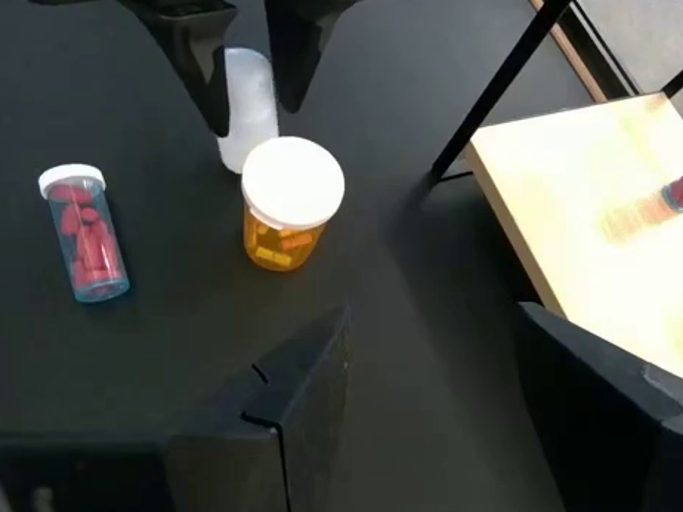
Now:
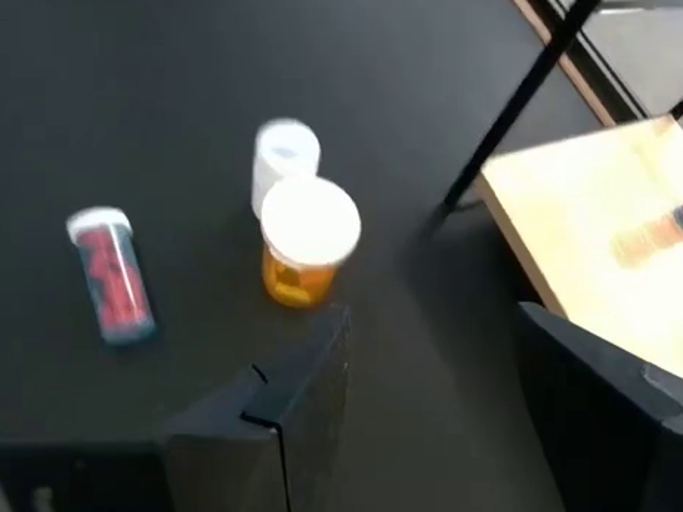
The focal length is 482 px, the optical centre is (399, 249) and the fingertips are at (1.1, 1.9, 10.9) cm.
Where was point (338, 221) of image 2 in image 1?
[323, 183]
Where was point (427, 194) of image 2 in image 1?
[415, 164]
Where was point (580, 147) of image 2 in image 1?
[571, 120]
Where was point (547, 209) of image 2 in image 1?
[536, 182]
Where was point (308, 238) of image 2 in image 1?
[291, 200]
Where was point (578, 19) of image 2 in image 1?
out of view
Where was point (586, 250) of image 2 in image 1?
[574, 225]
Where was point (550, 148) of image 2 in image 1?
[541, 120]
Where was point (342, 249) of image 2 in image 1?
[325, 211]
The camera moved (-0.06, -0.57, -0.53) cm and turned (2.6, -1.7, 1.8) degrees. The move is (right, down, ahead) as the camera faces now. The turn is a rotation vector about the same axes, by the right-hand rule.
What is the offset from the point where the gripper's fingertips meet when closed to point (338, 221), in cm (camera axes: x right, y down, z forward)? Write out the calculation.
Same point in image 1: (323, 183)
Lens distortion: small
With the camera's turn undone = (323, 183) rotated by (-2.6, 1.7, -1.8) degrees = (336, 208)
Shift in y = 208 − 221 = -13 px
Pixels from centre = 208 − 249 = -41 px
Depth = (focal length × move down − pixels from centre × move ahead) ÷ shift = (482 × (-0.57) − (-41) × (-0.53)) ÷ (-13) = (-274.74 − 21.73) ÷ (-13) = -296.47 ÷ (-13) = 22.8 cm
Right of the camera = (x − centre x) × depth ÷ focal length = (338 − 399) × 22.8 ÷ 482 = -2.9 cm
Down from the camera = (y − centre y) × depth ÷ focal length = (221 − 249) × 22.8 ÷ 482 = -1.3 cm
From the fingertips = (right, down, depth) − fingertips = (-2.9, -1.3, 22.8) − (1.1, 1.9, 10.9) = (-4.0, -3.2, 11.9) cm
Would closing now pinch that exact spot? no
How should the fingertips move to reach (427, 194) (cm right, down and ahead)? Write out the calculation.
Same point in image 1: (415, 164)
Lens distortion: small
With the camera's turn undone = (415, 164) rotated by (-2.6, 1.7, -1.8) degrees = (427, 186)
Shift in y = 186 − 194 = -8 px, too small to triangulate
Estimated depth ≈ 33.1 cm
Right of the camera = (x − centre x) × depth ÷ focal length = (427 − 399) × 33.1 ÷ 482 = 1.9 cm
Down from the camera = (y − centre y) × depth ÷ focal length = (194 − 249) × 33.1 ÷ 482 = -3.8 cm
From the fingertips = (right, down, depth) − fingertips = (1.9, -3.8, 33.1) − (1.1, 1.9, 10.9) = (0.8, -5.7, 22.2) cm
Would closing now pinch that exact spot? no
